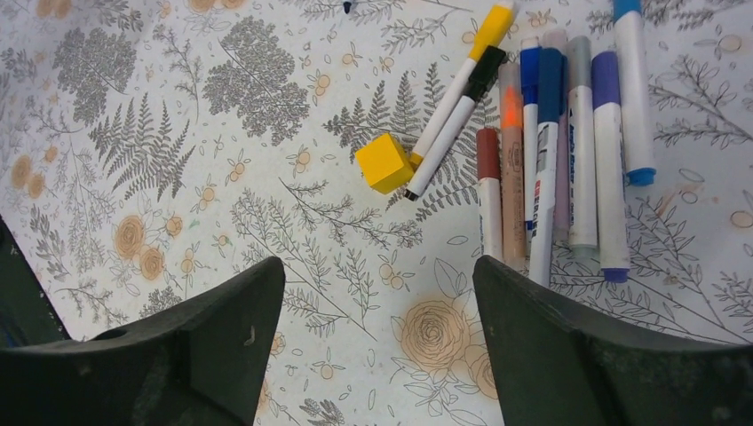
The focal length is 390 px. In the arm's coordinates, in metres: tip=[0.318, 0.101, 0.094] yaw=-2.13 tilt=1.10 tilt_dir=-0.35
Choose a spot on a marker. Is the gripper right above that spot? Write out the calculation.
Marker: pixel (482, 79)
Spot straight below the gripper: (438, 273)
Gap right in the image ≈ 0.034 m
Gap up in the image ≈ 0.115 m
Image right, in the arm's axes = (cos(yaw), sin(yaw)) = (cos(-2.13), sin(-2.13)) = (-0.531, -0.848)
Image up, in the arm's axes = (-sin(yaw), cos(yaw)) = (0.848, -0.531)
Move = gap right × image right + gap up × image up = 0.034 × (-0.531, -0.848) + 0.115 × (0.848, -0.531) = (0.079, -0.090) m
Target = tip + move = (0.318, 0.101) + (0.079, -0.090) = (0.397, 0.011) m
Distance to move = √(0.079² + (-0.090)²) = 0.120 m
Lined up (within 0.02 m)? 0.120 ≥ 0.02, so no
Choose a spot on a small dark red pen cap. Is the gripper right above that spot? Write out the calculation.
Small dark red pen cap: pixel (487, 142)
Spot straight below the gripper: (438, 273)
Gap right in the image ≈ 0.035 m
Gap up in the image ≈ 0.075 m
Image right, in the arm's axes = (cos(yaw), sin(yaw)) = (cos(-2.13), sin(-2.13)) = (-0.531, -0.848)
Image up, in the arm's axes = (-sin(yaw), cos(yaw)) = (0.848, -0.531)
Move = gap right × image right + gap up × image up = 0.035 × (-0.531, -0.848) + 0.075 × (0.848, -0.531) = (0.045, -0.070) m
Target = tip + move = (0.318, 0.101) + (0.045, -0.070) = (0.363, 0.031) m
Distance to move = √(0.045² + (-0.070)²) = 0.083 m
Lined up (within 0.02 m)? 0.083 ≥ 0.02, so no
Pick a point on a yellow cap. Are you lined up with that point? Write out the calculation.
Yellow cap: pixel (497, 22)
Spot straight below the gripper: (438, 273)
Gap right in the image ≈ 0.046 m
Gap up in the image ≈ 0.149 m
Image right, in the arm's axes = (cos(yaw), sin(yaw)) = (cos(-2.13), sin(-2.13)) = (-0.531, -0.848)
Image up, in the arm's axes = (-sin(yaw), cos(yaw)) = (0.848, -0.531)
Move = gap right × image right + gap up × image up = 0.046 × (-0.531, -0.848) + 0.149 × (0.848, -0.531) = (0.102, -0.118) m
Target = tip + move = (0.318, 0.101) + (0.102, -0.118) = (0.420, -0.017) m
Distance to move = √(0.102² + (-0.118)²) = 0.156 m
Lined up (within 0.02 m)? 0.156 ≥ 0.02, so no
